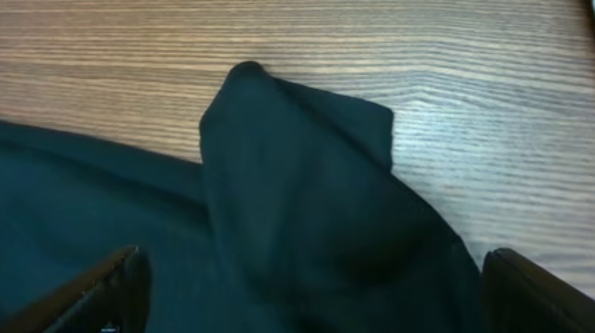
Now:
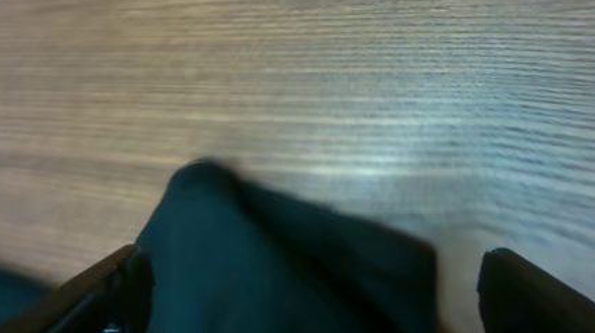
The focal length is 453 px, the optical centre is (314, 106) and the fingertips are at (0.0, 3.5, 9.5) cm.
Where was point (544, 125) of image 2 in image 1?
[458, 40]
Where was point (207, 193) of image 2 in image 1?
[255, 81]
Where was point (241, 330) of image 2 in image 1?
[277, 158]
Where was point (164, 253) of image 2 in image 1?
[226, 119]
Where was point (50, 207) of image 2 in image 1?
[133, 103]
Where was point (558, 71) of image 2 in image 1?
[467, 8]
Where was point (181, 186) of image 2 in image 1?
[236, 78]
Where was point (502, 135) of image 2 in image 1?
[434, 46]
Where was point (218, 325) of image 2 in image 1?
[262, 157]
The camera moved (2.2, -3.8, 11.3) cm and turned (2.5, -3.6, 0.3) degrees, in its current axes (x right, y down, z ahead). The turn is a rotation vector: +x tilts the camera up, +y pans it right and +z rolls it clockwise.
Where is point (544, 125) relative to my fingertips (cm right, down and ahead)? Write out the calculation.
Same point in image 1: (458, 40)
Lens distortion: small
Without the rotation = (458, 40) rotated by (-2.5, 3.6, -0.3) degrees = (489, 58)
Shift in y = 58 - 125 = -67 px
Pixels from centre = 58 - 106 = -48 px
Depth = (focal length * move down - pixels from centre * move ahead) / shift = (453 * (-3.8) - (-48) * 11.3) / (-67) = (-1721.4 - (-542.4)) / (-67) = -1179 / (-67) = 17.6 cm
Right of the camera = (x - centre x) * depth / focal length = (544 - 314) * 17.6 / 453 = 8.9 cm
Down from the camera = (y - centre y) * depth / focal length = (125 - 106) * 17.6 / 453 = 0.7 cm
Offset = (right, down, depth) - fingertips = (8.9, 0.7, 17.6) - (0.0, 3.5, 9.5) = (8.9, -2.8, 8.1) cm
Between the fingers? no
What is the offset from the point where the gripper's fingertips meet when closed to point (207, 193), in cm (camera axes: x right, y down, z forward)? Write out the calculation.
Same point in image 1: (255, 81)
Lens distortion: small
Without the rotation = (255, 81) rotated by (-2.5, 3.6, -0.3) degrees = (284, 101)
Shift in y = 101 - 193 = -92 px
Pixels from centre = 101 - 106 = -5 px
Depth = (focal length * move down - pixels from centre * move ahead) / shift = (453 * (-3.8) - (-5) * 11.3) / (-92) = (-1721.4 - (-56.5)) / (-92) = -1664.9 / (-92) = 18.1 cm
Right of the camera = (x - centre x) * depth / focal length = (207 - 314) * 18.1 / 453 = -4.3 cm
Down from the camera = (y - centre y) * depth / focal length = (193 - 106) * 18.1 / 453 = 3.5 cm
Offset = (right, down, depth) - fingertips = (-4.3, 3.5, 18.1) - (0.0, 3.5, 9.5) = (-4.3, 0.0, 8.6) cm
Between the fingers? no
